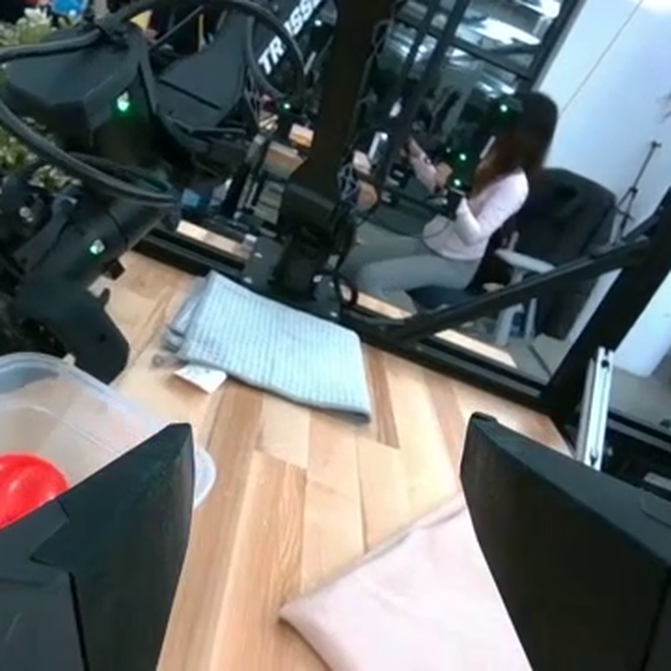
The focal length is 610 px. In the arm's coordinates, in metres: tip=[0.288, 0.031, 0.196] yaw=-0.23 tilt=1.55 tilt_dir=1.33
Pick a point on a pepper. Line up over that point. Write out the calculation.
Pepper: pixel (2, 494)
Going straight down, the gripper lands: below the image
Gap right in the image ≈ -0.079 m
Gap up in the image ≈ 0.115 m
Image right, in the arm's axes = (cos(yaw), sin(yaw)) = (cos(-0.23), sin(-0.23)) = (0.974, -0.228)
Image up, in the arm's axes = (-sin(yaw), cos(yaw)) = (0.228, 0.974)
Move = gap right × image right + gap up × image up = -0.079 × (0.974, -0.228) + 0.115 × (0.228, 0.974) = (-0.051, 0.130) m
New position = tip + move = (0.288, 0.031) + (-0.051, 0.130) = (0.237, 0.161) m
Distance to move = √((-0.051)² + 0.130²) = 0.140 m
Lined up before the move (within 0.02 m)? 0.140 ≥ 0.02, so no
